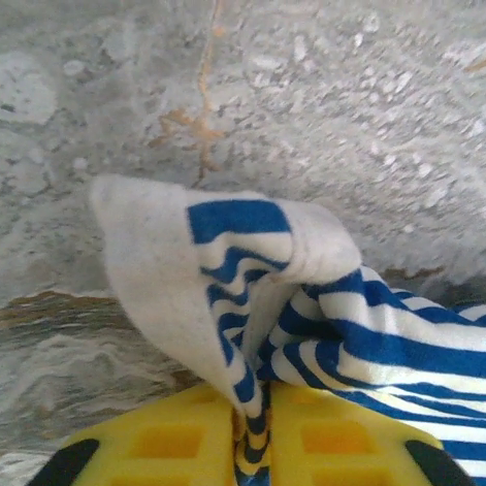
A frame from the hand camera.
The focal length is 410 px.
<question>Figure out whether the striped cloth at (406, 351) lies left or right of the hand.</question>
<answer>right</answer>
